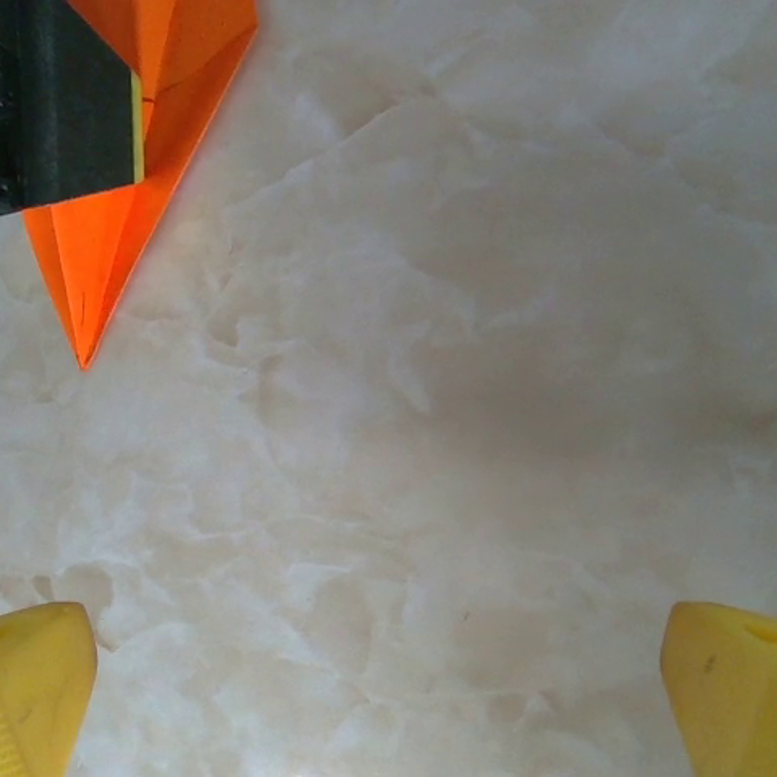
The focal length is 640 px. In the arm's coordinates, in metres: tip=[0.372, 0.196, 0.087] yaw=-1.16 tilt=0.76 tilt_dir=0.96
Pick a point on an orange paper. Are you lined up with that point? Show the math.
Orange paper: at (186, 47)
Where the gripper would land if lowered vertically: (510, 582)
Offset right in the image ≈ -0.104 m
Offset up in the image ≈ 0.179 m
Image right, in the arm's axes = (cos(yaw), sin(yaw)) = (cos(-1.16), sin(-1.16)) = (0.399, -0.917)
Image up, in the arm's axes = (-sin(yaw), cos(yaw)) = (0.917, 0.399)
Move = offset right × image right + offset up × image up = -0.104 × (0.399, -0.917) + 0.179 × (0.917, 0.399) = (0.123, 0.167) m
Goal = tip + move = (0.372, 0.196) + (0.123, 0.167) = (0.495, 0.363) m
Distance to move = √(0.123² + 0.167²) = 0.207 m
Lined up (within 0.02 m)? 0.207 ≥ 0.02, so no
